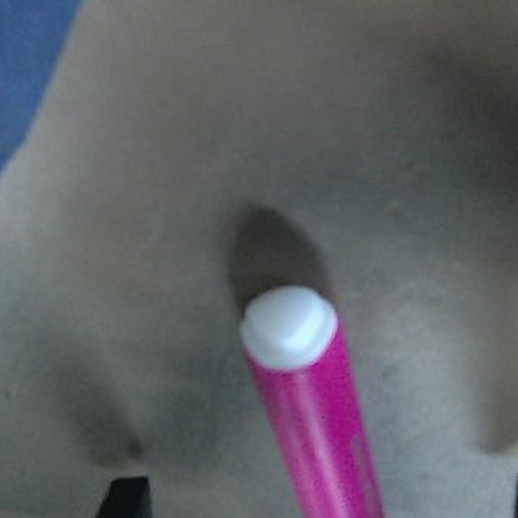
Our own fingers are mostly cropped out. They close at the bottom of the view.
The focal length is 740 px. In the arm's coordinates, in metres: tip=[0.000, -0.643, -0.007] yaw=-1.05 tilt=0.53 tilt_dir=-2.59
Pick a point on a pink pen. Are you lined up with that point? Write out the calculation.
Pink pen: pixel (326, 478)
Where the gripper would land: (332, 512)
Offset right in the picture ≈ -0.004 m
Offset up in the picture ≈ 0.032 m
Picture right, in the arm's axes = (cos(yaw), sin(yaw)) = (cos(-1.05), sin(-1.05)) = (0.498, -0.867)
Picture up, in the arm's axes = (-sin(yaw), cos(yaw)) = (0.867, 0.498)
Move = offset right × picture right + offset up × picture up = -0.004 × (0.498, -0.867) + 0.032 × (0.867, 0.498) = (0.026, 0.019) m
New position = tip + move = (0.000, -0.643) + (0.026, 0.019) = (0.026, -0.624) m
Length of the move = √(0.026² + 0.019²) = 0.032 m
Lined up (within 0.02 m)? 0.032 ≥ 0.02, so no
